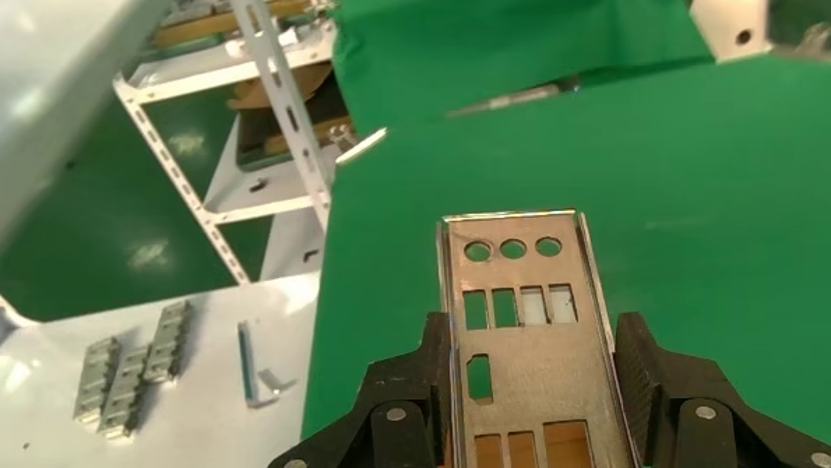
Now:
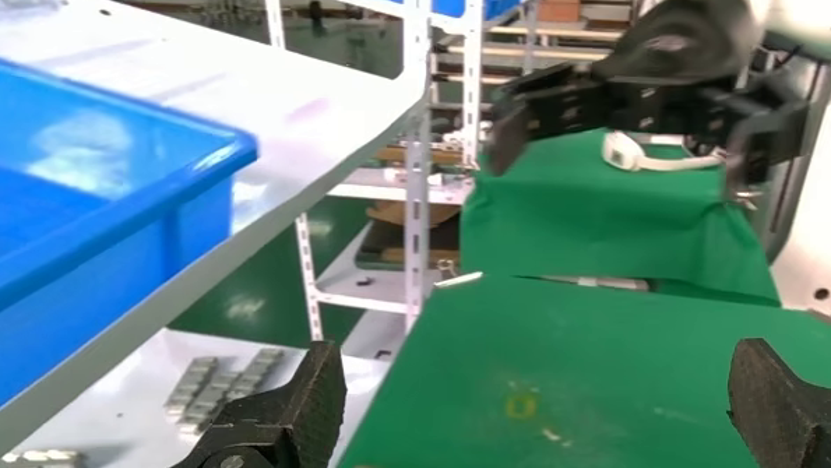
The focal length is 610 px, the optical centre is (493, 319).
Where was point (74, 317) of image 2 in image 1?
out of view
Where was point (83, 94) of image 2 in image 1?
out of view
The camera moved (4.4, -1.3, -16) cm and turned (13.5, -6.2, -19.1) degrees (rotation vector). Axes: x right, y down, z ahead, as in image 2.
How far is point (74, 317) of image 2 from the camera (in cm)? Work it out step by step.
Same point in image 1: out of view, so can't triangulate
Depth by eye ≈ 26.9 cm
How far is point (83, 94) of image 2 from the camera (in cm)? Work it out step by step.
Same point in image 1: out of view, so can't triangulate
Depth by eye ≈ 38.1 cm
